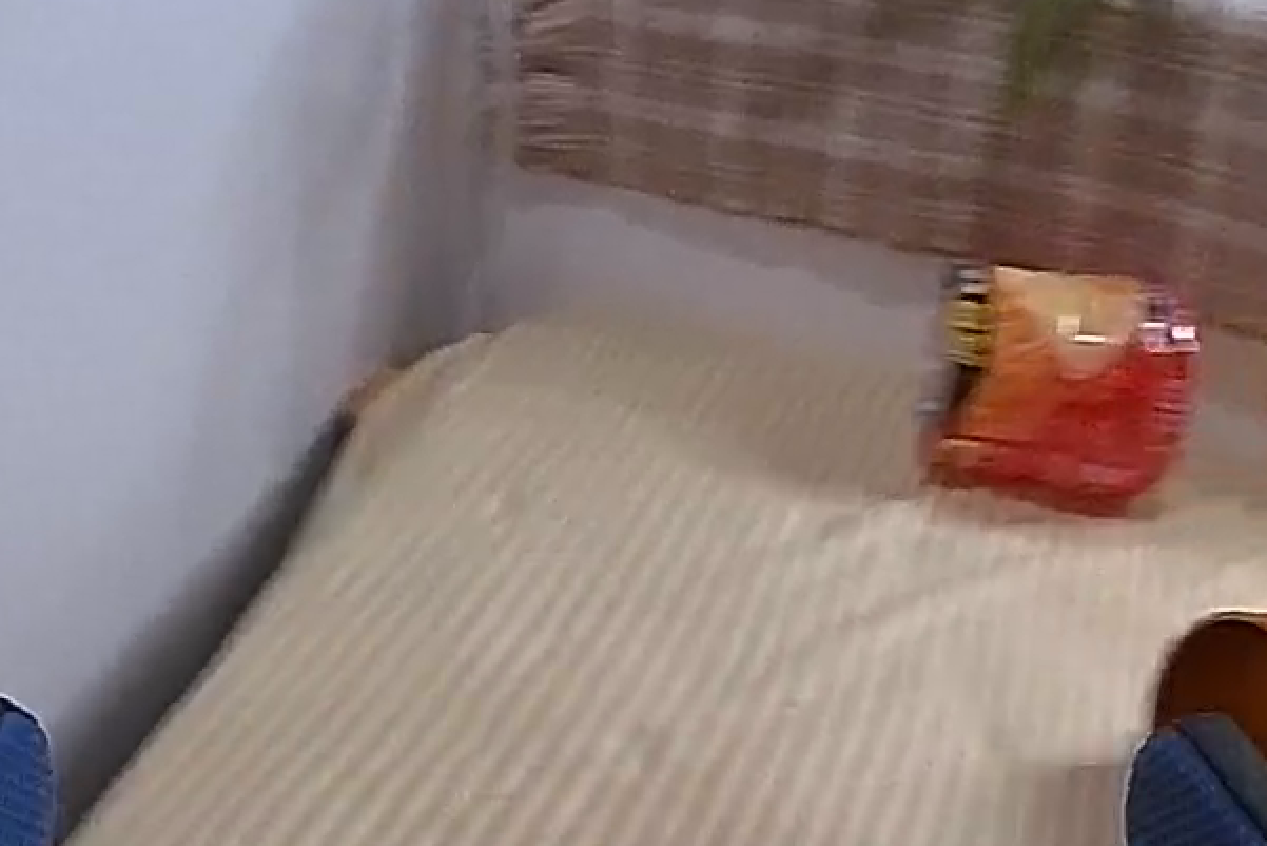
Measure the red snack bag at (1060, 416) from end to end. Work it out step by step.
Actual size ≈ 8.8 cm
Edges: (1047, 506), (1081, 274)
Size in the image = √((1081 - 1047)² + (506 - 274)²) = 234 px
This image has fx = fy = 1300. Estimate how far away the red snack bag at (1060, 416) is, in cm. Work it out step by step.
Distance = focal length · actual size / size in the image = 1300 · 8.8 / 234 = 48.9 cm
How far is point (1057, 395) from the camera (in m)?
0.449
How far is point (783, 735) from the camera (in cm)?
36.9
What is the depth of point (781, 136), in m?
0.525
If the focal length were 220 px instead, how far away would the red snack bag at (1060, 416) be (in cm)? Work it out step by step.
Distance = focal length · actual size / size in the image = 220 · 8.8 / 234 = 8.3 cm
